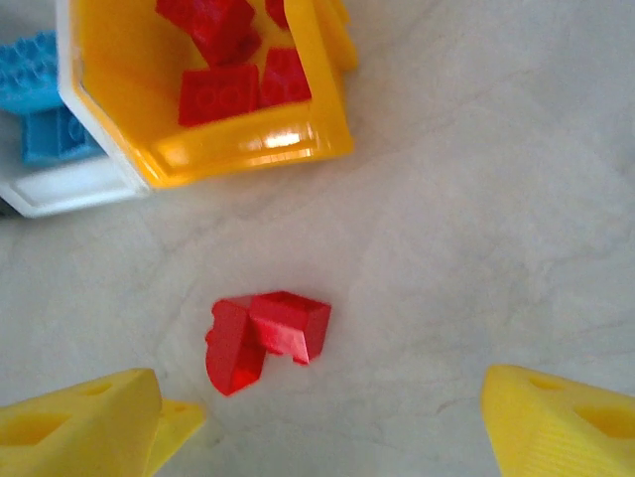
In the tool frame, the yellow bin @ 249,149 is offset from the fingertips by 34 mm to the left, 27 mm up and 125 mm forward.
